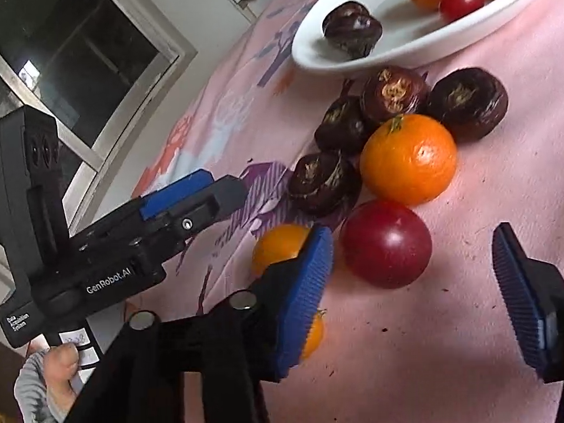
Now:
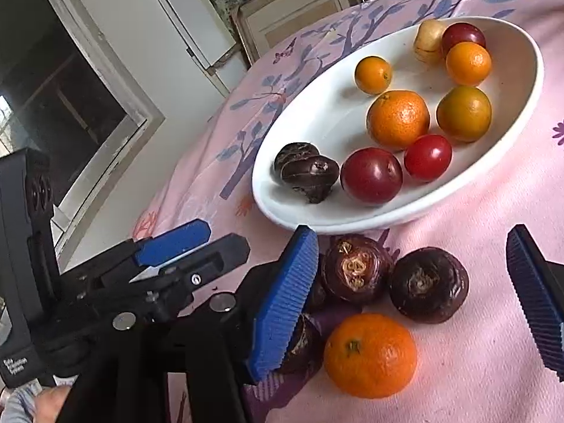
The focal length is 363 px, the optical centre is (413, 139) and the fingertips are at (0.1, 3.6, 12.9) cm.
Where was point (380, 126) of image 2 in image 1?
out of view
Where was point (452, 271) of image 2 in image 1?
[491, 83]
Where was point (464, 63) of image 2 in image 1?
out of view
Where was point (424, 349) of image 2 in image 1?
[463, 167]
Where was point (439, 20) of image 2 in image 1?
out of view
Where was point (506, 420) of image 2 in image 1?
[554, 231]
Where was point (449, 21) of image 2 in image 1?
out of view
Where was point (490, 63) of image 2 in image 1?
out of view
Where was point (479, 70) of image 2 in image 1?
out of view
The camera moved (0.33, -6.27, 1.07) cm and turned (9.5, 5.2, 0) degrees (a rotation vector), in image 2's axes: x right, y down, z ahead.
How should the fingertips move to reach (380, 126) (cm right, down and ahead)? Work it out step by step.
In image 1: out of view, so can't triangulate
Estimated depth ≈ 25.3 cm
Right of the camera = (x − centre x) × depth / focal length = (380 − 413) × 25.3 / 363 = -2.3 cm
Down from the camera = (y − centre y) × depth / focal length = (126 − 139) × 25.3 / 363 = -0.9 cm
From the fingertips = (right, down, depth) − fingertips = (-2.3, -0.9, 25.3) − (0.1, 3.6, 12.9) = (-2.4, -4.5, 12.4) cm
Between the fingers? no
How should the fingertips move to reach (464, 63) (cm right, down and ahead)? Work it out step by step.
In image 1: out of view, so can't triangulate
Estimated depth ≈ 27.8 cm
Right of the camera ≈ 4.0 cm
Down from the camera ≈ -6.0 cm
From the fingertips = (right, down, depth) − fingertips = (4.0, -6.0, 27.8) − (0.1, 3.6, 12.9) = (3.9, -9.6, 14.9) cm
Between the fingers? no
